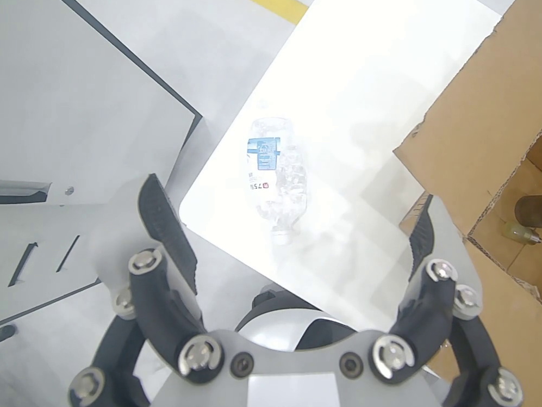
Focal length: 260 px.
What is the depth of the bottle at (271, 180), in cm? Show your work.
Actual size ≈ 7.8 cm
Endpoints: (249, 183), (305, 177)
Apparent size = √((305 - 249)² + (183 - 177)²) = 56 px
Depth = focal length · actual size / apparent size = 260 · 7.8 / 56 = 36.2 cm
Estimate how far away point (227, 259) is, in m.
1.01
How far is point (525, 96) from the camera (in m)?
0.24
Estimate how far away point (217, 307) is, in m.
1.00
